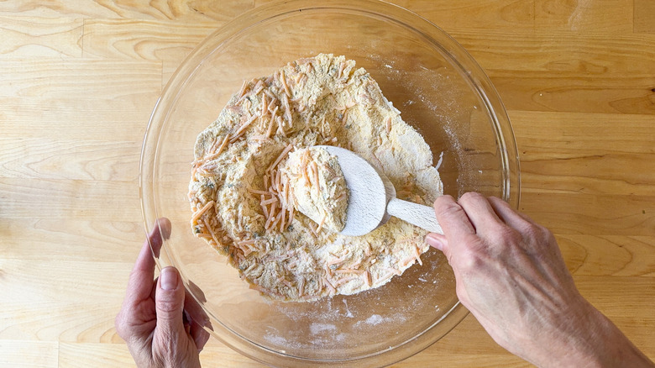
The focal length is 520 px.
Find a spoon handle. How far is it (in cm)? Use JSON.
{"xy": [414, 214], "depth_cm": 38.1}
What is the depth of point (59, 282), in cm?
46.3
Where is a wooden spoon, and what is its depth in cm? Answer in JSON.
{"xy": [376, 197], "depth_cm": 39.3}
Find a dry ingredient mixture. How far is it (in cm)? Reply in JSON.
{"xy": [275, 167], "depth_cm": 42.7}
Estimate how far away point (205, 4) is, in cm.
46.3
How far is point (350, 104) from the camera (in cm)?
42.5
